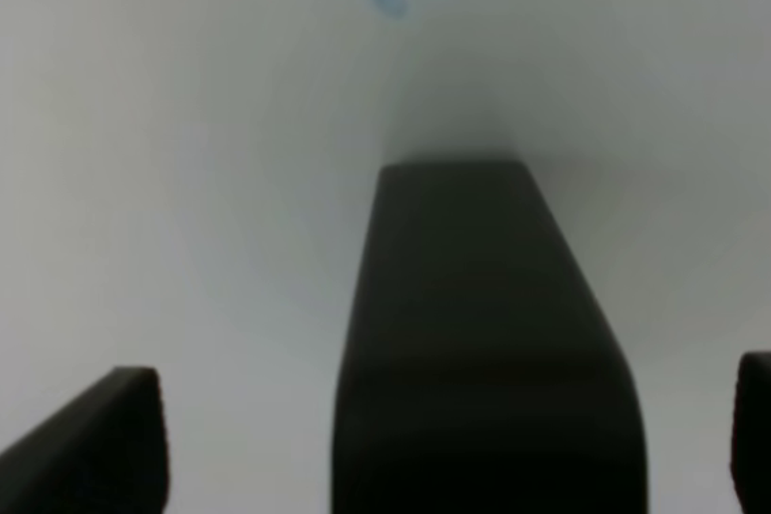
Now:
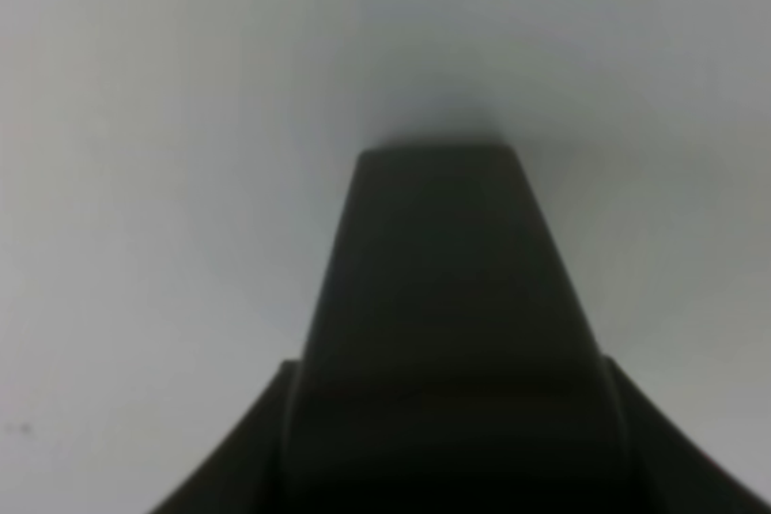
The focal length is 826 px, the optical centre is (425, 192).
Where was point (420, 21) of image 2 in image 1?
[437, 44]
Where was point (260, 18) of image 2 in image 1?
[287, 43]
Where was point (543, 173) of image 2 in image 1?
[555, 188]
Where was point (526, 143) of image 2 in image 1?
[539, 159]
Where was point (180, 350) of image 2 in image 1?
[209, 358]
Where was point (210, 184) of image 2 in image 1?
[239, 199]
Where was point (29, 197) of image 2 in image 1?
[71, 212]
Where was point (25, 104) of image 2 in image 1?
[69, 124]
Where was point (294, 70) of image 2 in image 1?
[319, 91]
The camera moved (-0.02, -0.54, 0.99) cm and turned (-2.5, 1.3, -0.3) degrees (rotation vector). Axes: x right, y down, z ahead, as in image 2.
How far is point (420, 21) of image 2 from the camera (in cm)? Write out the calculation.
In image 1: (437, 44)
Lens distortion: small
Corrected for the turn = (437, 44) rotated by (2.5, -1.3, 0.3) degrees = (419, 7)
Parallax in y = 7 - 21 = -14 px
Pixels from centre = 7 - 192 = -185 px
Depth = (focal length * move down - pixels from centre * move ahead) / parallax = (826 * (-0.54) - (-185) * 0.99) / (-14) = (-446.04 - (-183.15)) / (-14) = -262.89 / (-14) = 18.8 cm
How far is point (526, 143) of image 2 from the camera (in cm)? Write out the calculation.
In image 1: (539, 159)
Lens distortion: small
Corrected for the turn = (539, 159) rotated by (2.5, -1.3, 0.3) degrees = (520, 124)
Parallax in y = 124 - 143 = -19 px
Pixels from centre = 124 - 192 = -68 px
Depth = (focal length * move down - pixels from centre * move ahead) / parallax = (826 * (-0.54) - (-68) * 0.99) / (-19) = (-446.04 - (-67.32)) / (-19) = -378.72 / (-19) = 19.9 cm
